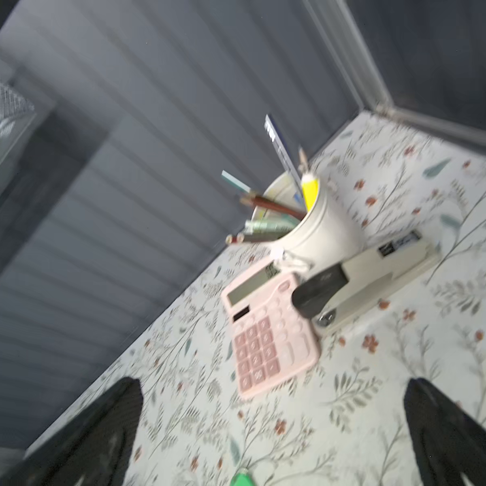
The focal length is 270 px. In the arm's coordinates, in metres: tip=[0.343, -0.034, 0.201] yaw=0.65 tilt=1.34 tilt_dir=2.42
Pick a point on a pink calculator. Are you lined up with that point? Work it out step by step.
Pink calculator: pixel (268, 336)
Going straight down, the gripper lands at: (435, 465)
Error right in the picture ~ -0.139 m
Error up in the picture ~ 0.128 m
Picture right, in the arm's axes = (cos(yaw), sin(yaw)) = (cos(0.65), sin(0.65)) = (0.796, 0.605)
Picture up, in the arm's axes = (-sin(yaw), cos(yaw)) = (-0.605, 0.796)
Move = error right * picture right + error up * picture up = -0.139 * (0.796, 0.605) + 0.128 * (-0.605, 0.796) = (-0.188, 0.018) m
New position = tip + move = (0.343, -0.034) + (-0.188, 0.018) = (0.155, -0.016) m
Distance to move = sqrt((-0.188)**2 + 0.018**2) = 0.189 m
Lined up (within 0.02 m)? 0.189 >= 0.02, so no
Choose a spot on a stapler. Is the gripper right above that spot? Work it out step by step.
Stapler: pixel (361, 282)
Going straight down, the gripper lands at: (435, 465)
Error right in the picture ~ -0.004 m
Error up in the picture ~ 0.131 m
Picture right, in the arm's axes = (cos(yaw), sin(yaw)) = (cos(0.65), sin(0.65)) = (0.796, 0.605)
Picture up, in the arm's axes = (-sin(yaw), cos(yaw)) = (-0.605, 0.796)
Move = error right * picture right + error up * picture up = -0.004 * (0.796, 0.605) + 0.131 * (-0.605, 0.796) = (-0.082, 0.102) m
New position = tip + move = (0.343, -0.034) + (-0.082, 0.102) = (0.261, 0.068) m
Distance to move = sqrt((-0.082)**2 + 0.102**2) = 0.131 m
Lined up (within 0.02 m)? 0.131 >= 0.02, so no
